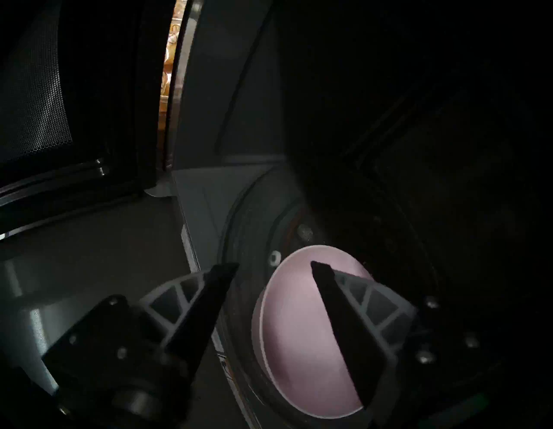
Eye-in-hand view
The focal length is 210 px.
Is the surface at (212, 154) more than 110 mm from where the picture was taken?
Yes.
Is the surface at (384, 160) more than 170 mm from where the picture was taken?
Yes.
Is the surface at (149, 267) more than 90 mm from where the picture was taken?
Yes.
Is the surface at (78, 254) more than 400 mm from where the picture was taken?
No.
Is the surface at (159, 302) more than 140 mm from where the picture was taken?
No.
